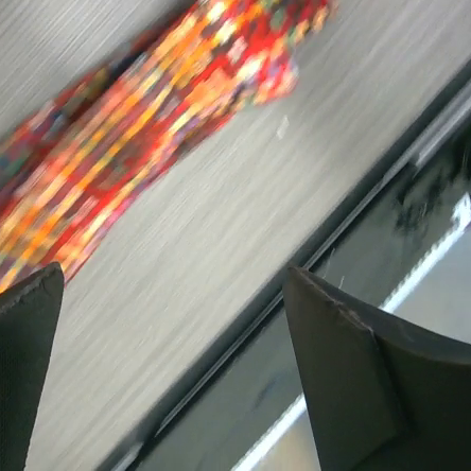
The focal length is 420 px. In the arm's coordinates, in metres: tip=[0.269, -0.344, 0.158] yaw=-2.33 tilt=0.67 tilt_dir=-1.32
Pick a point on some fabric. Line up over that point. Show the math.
Fabric: at (38, 205)
Spot straight below the gripper: (102, 190)
Offset right in the image ≈ -0.038 m
Offset up in the image ≈ -0.005 m
Image right, in the arm's axes = (cos(yaw), sin(yaw)) = (cos(-2.33), sin(-2.33)) = (-0.688, -0.725)
Image up, in the arm's axes = (-sin(yaw), cos(yaw)) = (0.725, -0.688)
Move = offset right · image right + offset up · image up = -0.038 · (-0.688, -0.725) + (-0.005) · (0.725, -0.688) = (0.023, 0.031) m
Goal = tip + move = (0.269, -0.344) + (0.023, 0.031) = (0.292, -0.313) m
Distance to move = √(0.023² + 0.031²) = 0.039 m
Lined up before the move (within 0.02 m)? 0.039 ≥ 0.02, so no
